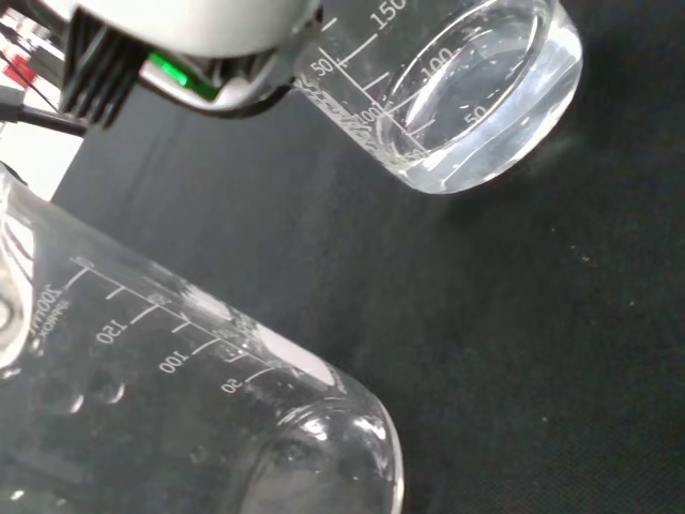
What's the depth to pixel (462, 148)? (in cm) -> 17.1 cm
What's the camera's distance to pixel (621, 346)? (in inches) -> 4.9 in
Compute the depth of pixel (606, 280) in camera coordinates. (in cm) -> 13.5 cm
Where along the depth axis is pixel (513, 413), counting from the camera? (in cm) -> 13.4 cm
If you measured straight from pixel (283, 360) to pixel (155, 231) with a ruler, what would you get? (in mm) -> 246 mm
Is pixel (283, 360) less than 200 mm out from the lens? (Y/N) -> Y
